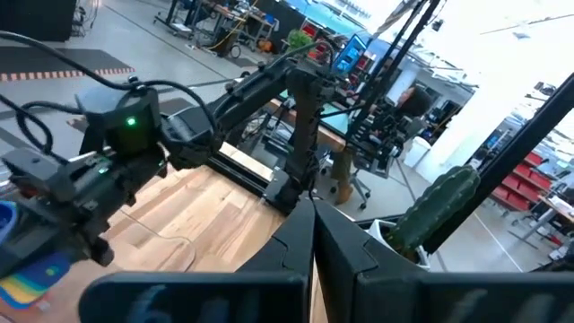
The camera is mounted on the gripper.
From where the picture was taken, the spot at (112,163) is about 0.33 m away.
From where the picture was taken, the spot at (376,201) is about 3.60 m away.
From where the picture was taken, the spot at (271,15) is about 5.11 m away.
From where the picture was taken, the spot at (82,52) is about 3.09 m away.
